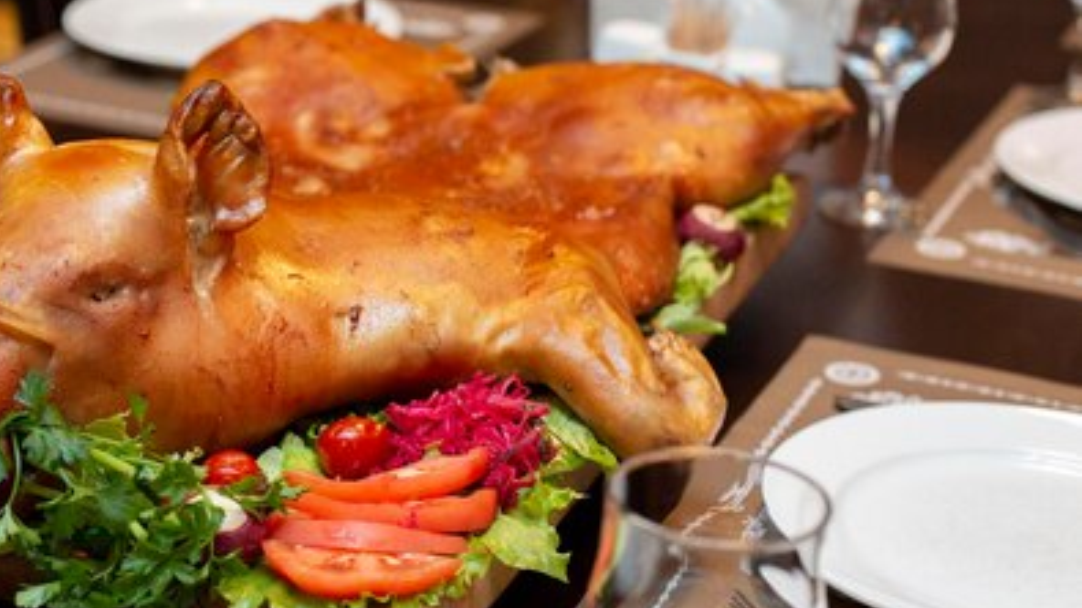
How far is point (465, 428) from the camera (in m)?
1.469
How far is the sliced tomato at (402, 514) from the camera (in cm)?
141.5
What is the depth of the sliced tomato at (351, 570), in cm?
137.6
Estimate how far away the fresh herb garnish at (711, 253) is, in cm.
174.4
